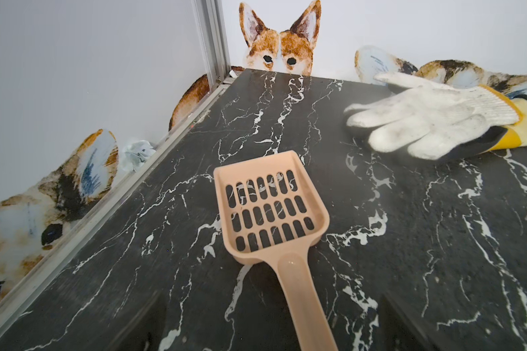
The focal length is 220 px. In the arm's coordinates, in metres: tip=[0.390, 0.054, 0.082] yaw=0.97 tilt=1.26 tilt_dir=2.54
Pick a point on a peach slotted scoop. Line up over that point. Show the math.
Peach slotted scoop: at (267, 206)
Going straight down, the gripper lands at: (277, 345)
Error right in the image ≈ -0.009 m
Error up in the image ≈ 0.104 m
Image right, in the arm's axes = (cos(yaw), sin(yaw)) = (cos(0.97), sin(0.97)) = (0.565, 0.825)
Image up, in the arm's axes = (-sin(yaw), cos(yaw)) = (-0.825, 0.565)
Move = error right × image right + error up × image up = -0.009 × (0.565, 0.825) + 0.104 × (-0.825, 0.565) = (-0.091, 0.051) m
Target = tip + move = (0.390, 0.054) + (-0.091, 0.051) = (0.299, 0.105) m
Distance to move = √((-0.091)² + 0.051²) = 0.104 m
Lined up to begin with (within 0.02 m)? 0.104 ≥ 0.02, so no
